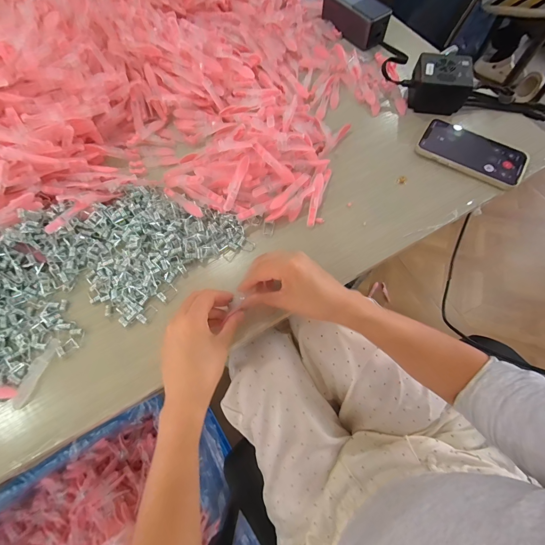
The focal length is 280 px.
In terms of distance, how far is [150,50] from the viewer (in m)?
0.44

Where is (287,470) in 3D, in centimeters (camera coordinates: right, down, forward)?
(2.0, 26.6, 38.1)

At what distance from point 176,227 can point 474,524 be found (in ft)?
1.32

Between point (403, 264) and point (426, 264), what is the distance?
0.09 meters

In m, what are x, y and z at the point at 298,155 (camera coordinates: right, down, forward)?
(0.037, -0.170, 0.407)

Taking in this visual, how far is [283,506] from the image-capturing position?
39.3 centimetres

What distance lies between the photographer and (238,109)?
17.75 inches

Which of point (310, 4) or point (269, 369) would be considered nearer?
point (269, 369)

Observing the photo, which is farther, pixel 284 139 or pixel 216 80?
pixel 216 80

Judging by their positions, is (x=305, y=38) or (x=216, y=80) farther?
(x=305, y=38)

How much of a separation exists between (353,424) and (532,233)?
129.9 cm

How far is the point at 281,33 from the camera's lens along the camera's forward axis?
504mm

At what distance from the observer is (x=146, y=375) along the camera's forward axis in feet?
1.09

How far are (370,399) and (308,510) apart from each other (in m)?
0.17

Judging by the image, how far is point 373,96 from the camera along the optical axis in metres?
0.46

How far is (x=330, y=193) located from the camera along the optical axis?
41.0 centimetres

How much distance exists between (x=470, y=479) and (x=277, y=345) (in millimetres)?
231

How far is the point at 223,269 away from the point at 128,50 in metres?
0.39

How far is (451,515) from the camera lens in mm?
211

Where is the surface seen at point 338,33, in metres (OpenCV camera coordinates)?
(0.125, -0.449, 0.526)

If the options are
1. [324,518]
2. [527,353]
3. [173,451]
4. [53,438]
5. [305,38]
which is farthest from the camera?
[527,353]

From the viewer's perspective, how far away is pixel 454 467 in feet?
1.21

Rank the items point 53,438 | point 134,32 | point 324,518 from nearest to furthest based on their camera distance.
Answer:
point 53,438
point 324,518
point 134,32
